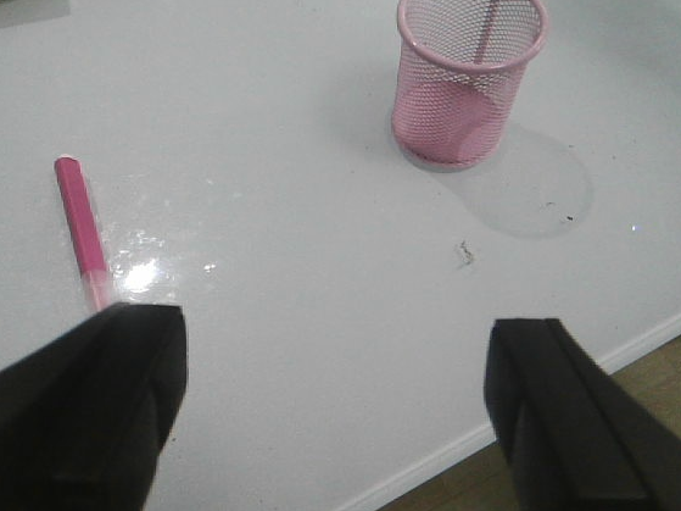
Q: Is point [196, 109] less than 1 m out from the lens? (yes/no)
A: yes
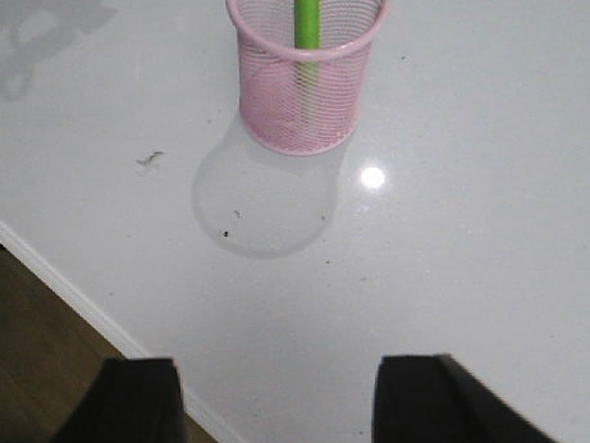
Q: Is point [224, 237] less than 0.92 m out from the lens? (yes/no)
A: yes
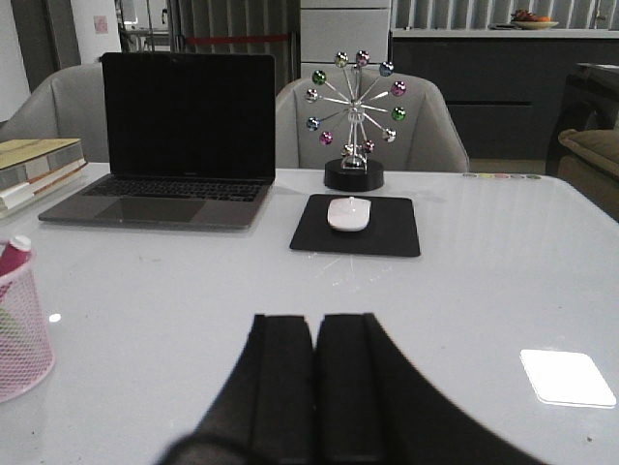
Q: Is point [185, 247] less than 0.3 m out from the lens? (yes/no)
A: no
